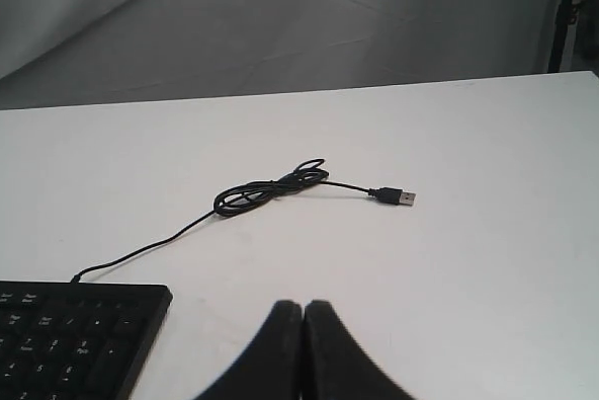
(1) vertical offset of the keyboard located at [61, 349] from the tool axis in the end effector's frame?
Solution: 11 cm down
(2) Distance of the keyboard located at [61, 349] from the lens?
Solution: 31 cm
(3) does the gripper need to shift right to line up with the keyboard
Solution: nope
